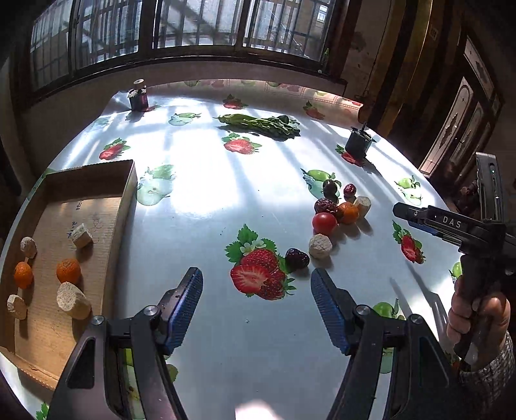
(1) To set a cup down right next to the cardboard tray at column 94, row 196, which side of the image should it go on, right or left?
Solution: Left
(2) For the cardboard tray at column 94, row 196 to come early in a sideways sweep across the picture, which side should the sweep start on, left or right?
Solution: Left
